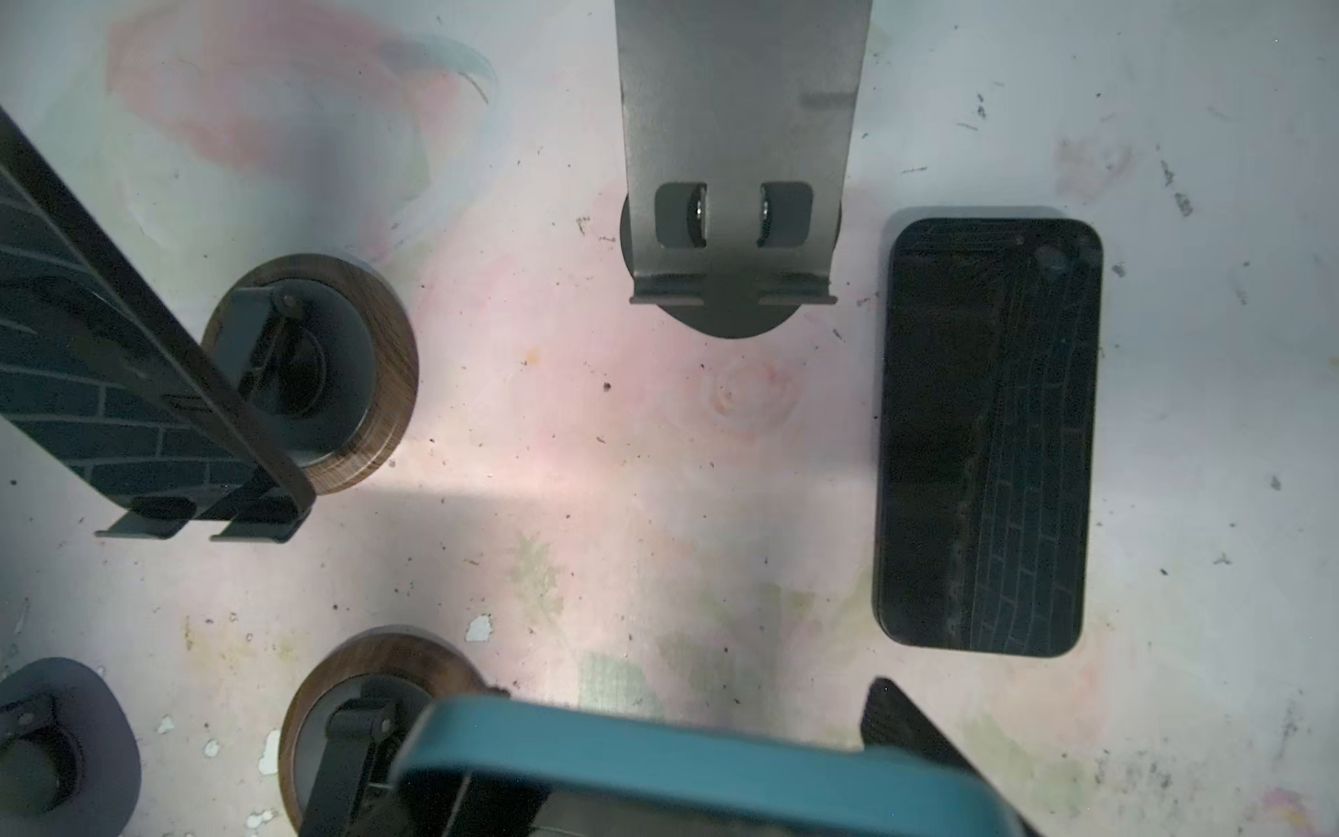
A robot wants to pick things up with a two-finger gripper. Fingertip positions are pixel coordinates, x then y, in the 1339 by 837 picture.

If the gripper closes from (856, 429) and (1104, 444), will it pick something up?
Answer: Yes

